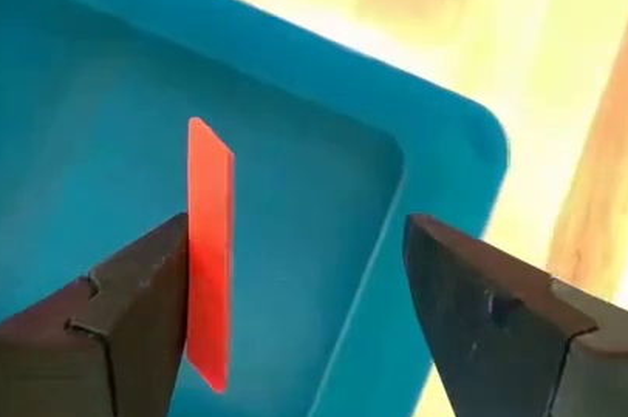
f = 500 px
### Which way to the red eraser at (x=211, y=247) from the tool tip, left or right?
left

